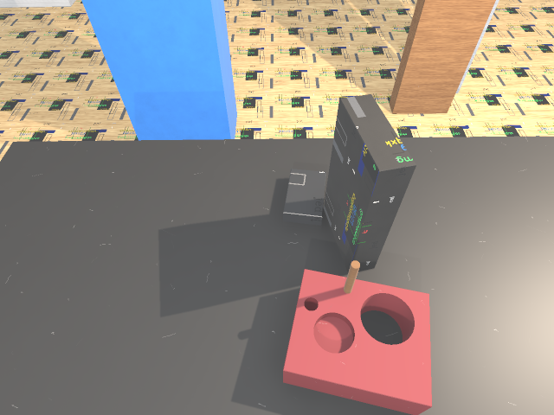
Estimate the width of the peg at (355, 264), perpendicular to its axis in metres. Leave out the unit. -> 0.008
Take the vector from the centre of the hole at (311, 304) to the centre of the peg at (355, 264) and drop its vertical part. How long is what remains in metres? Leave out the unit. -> 0.041
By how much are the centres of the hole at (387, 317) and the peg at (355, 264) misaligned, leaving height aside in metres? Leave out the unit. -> 0.046
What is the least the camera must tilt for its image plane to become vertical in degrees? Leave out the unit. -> 52
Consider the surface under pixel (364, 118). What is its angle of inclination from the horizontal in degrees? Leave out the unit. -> 0
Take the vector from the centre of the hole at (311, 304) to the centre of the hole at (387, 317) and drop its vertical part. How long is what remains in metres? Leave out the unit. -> 0.074
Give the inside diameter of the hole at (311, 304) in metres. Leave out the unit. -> 0.014
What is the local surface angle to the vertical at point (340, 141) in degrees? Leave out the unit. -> 0
